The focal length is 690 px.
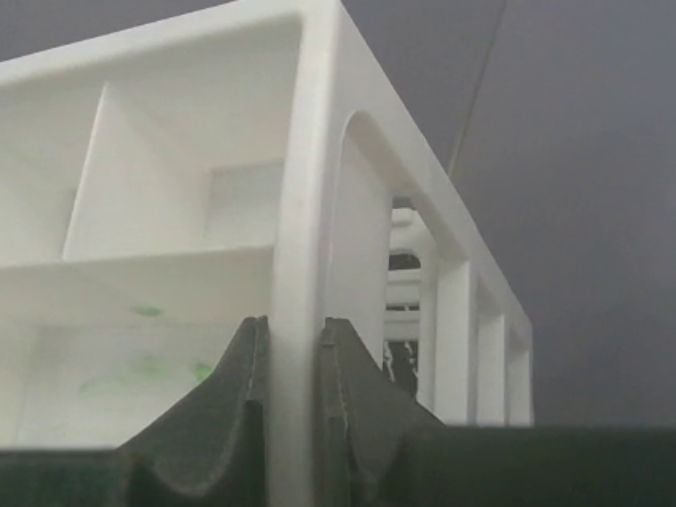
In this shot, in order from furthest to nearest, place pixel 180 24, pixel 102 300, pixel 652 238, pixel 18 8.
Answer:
pixel 18 8, pixel 652 238, pixel 102 300, pixel 180 24

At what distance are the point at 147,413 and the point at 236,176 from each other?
81 millimetres

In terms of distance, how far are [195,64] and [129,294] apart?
0.221 ft

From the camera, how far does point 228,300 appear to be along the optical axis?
7.50 inches

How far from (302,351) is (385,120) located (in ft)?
0.231

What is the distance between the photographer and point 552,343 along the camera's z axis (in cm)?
55.3

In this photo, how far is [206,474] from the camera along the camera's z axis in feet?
0.217

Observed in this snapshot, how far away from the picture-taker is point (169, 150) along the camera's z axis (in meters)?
0.211

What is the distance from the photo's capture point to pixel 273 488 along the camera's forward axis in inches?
4.71

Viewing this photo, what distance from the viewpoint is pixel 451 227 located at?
8.25 inches

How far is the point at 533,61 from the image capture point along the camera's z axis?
1.716 ft

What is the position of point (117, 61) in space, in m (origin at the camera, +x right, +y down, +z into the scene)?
(-0.061, -0.053, 0.186)

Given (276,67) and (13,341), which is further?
(13,341)

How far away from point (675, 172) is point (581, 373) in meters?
0.184

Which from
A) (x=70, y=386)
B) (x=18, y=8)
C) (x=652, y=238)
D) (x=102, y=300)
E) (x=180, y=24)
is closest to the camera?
(x=180, y=24)

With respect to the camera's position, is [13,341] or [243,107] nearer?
[243,107]

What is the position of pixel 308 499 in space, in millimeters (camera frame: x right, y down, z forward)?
(-5, 42, 120)

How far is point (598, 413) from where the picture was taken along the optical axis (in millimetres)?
500

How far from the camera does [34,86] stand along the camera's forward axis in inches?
7.85

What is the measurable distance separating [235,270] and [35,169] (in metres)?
0.103

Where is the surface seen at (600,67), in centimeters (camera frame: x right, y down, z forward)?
(16.8, -11.9, 44.8)

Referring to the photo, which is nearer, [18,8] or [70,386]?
[70,386]

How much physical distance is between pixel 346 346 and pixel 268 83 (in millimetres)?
92
